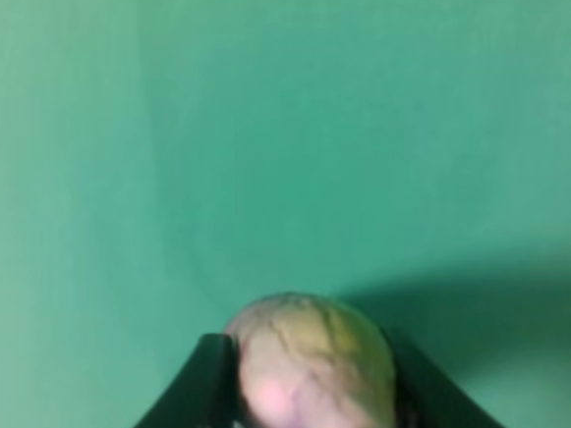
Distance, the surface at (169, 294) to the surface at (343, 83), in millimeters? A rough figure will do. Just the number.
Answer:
113
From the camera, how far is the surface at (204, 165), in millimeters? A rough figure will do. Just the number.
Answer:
219
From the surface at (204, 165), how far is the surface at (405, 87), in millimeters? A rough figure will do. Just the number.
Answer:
78
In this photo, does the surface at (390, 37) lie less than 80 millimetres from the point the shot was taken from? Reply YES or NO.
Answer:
NO.
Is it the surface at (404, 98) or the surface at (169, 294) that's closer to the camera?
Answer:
surface at (404, 98)
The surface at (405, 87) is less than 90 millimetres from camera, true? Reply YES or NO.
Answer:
NO.
